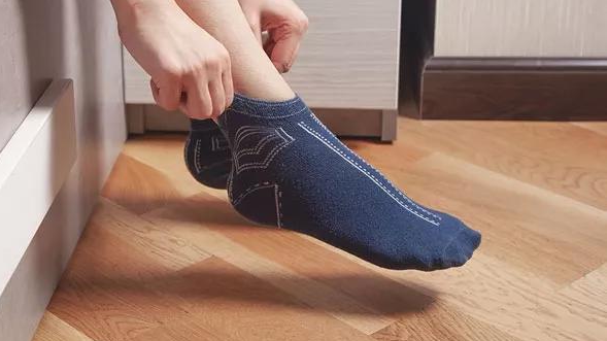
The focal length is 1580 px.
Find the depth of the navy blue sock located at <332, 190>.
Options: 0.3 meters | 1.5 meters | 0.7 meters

1.5 meters

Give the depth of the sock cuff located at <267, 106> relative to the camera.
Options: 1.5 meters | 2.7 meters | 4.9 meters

1.5 meters

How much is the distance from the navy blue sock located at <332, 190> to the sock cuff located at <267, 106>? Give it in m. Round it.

0.1 meters.

